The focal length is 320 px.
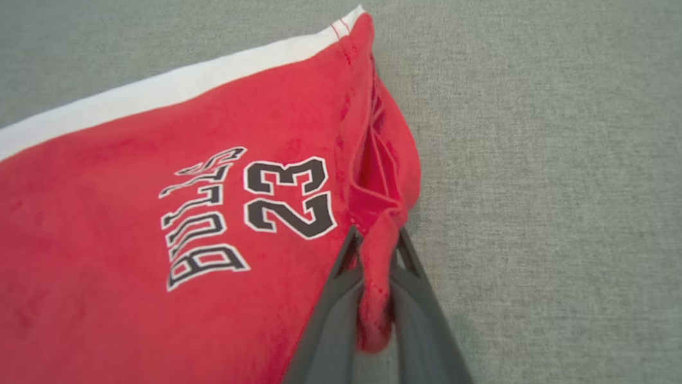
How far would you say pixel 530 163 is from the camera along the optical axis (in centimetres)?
13.4

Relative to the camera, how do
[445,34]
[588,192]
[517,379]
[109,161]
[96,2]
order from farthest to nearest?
1. [96,2]
2. [445,34]
3. [109,161]
4. [588,192]
5. [517,379]

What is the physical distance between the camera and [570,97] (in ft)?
0.47

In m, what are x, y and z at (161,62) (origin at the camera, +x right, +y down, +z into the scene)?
(-0.106, -0.076, 0.195)

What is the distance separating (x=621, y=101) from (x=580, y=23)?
5.6 cm

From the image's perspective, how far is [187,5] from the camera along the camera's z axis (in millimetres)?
223

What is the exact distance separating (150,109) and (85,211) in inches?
2.32

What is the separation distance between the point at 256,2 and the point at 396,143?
157mm

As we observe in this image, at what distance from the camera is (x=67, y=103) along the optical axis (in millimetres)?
193

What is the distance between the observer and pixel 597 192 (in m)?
0.12

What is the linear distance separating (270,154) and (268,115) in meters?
0.02

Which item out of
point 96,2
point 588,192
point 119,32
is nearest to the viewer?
point 588,192

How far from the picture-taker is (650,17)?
0.531ft

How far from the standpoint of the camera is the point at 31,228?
13.9 cm

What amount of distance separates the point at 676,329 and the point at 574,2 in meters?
0.18

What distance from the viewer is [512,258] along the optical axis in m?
0.12

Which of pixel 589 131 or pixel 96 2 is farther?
pixel 96 2

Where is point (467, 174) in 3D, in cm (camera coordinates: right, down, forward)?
(5.6, -0.8, 13.6)

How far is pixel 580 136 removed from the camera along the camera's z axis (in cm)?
13.6

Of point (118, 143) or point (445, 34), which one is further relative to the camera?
point (445, 34)

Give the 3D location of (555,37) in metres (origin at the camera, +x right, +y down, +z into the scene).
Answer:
(0.115, -0.084, 0.163)

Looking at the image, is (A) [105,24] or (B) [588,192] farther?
(A) [105,24]

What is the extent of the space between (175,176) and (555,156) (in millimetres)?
166
